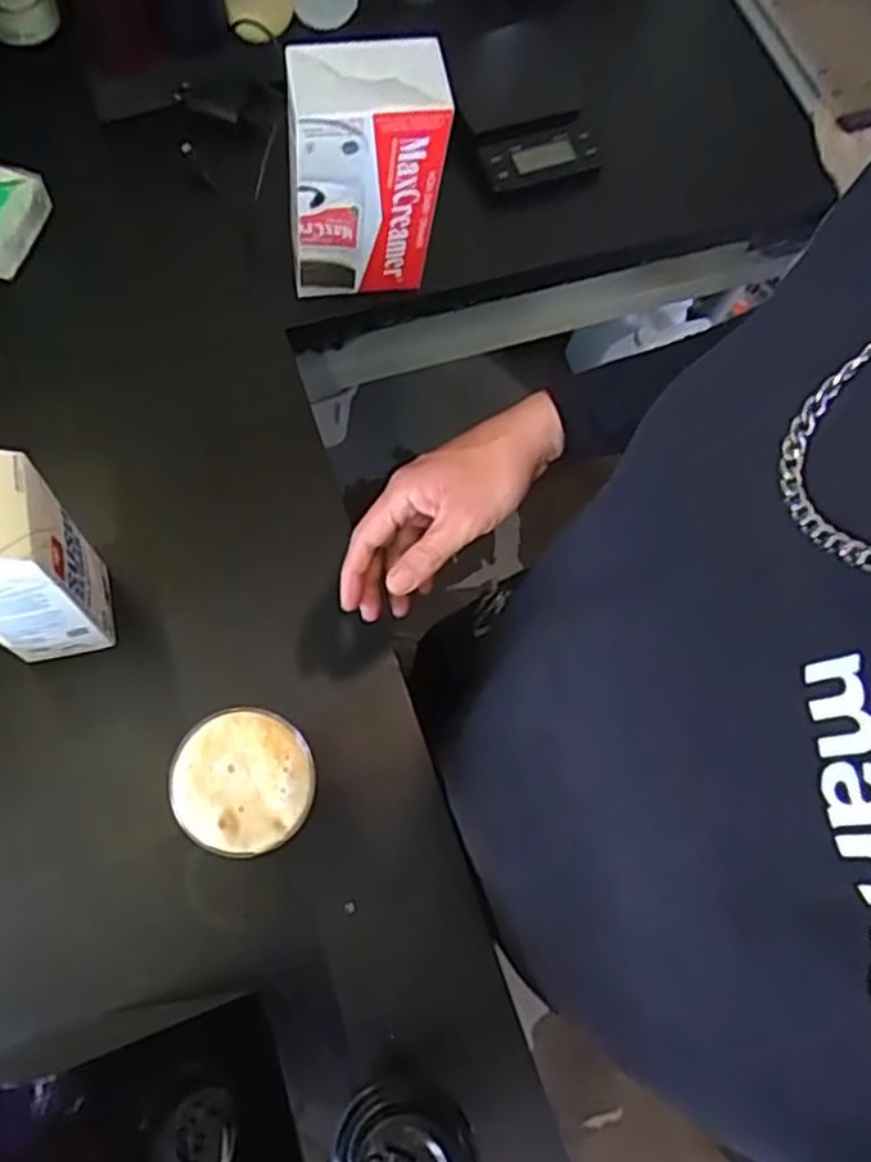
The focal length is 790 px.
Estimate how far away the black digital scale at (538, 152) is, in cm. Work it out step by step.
Edges: (480, 171), (597, 141)
Physical size ≈ 12.2 cm
Size in the image = √((597 − 480)² + (171 − 141)²) = 121 px
Distance = focal length × physical size / size in the image = 790 × 12.2 / 121 = 79.7 cm
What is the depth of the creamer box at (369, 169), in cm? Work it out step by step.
Edges: (364, 41), (374, 293)
Physical size ≈ 21.4 cm
Size in the image = √((374 − 364)² + (293 − 41)²) = 252 px
Distance = focal length × physical size / size in the image = 790 × 21.4 / 252 = 67.1 cm
